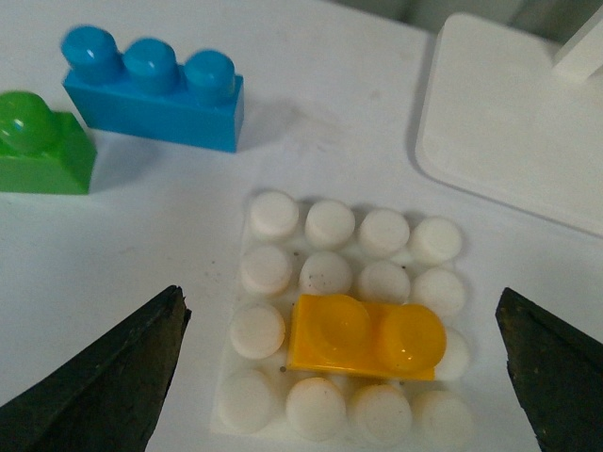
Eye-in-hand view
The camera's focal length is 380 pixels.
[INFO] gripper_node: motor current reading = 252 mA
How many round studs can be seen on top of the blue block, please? Three studs
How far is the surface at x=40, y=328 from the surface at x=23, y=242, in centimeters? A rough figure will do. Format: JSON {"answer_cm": 5}
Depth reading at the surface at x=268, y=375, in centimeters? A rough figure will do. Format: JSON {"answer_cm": 19}
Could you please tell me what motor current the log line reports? The log line reports a motor current of 252 mA.
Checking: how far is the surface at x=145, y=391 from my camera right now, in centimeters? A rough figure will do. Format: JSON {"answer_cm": 8}
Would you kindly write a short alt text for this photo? Two dark gripper fingers on either side of an orange toy block on a white studded plate, with blue and green blocks nearby.
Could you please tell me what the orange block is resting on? The orange block is on a white base plate with round studs.
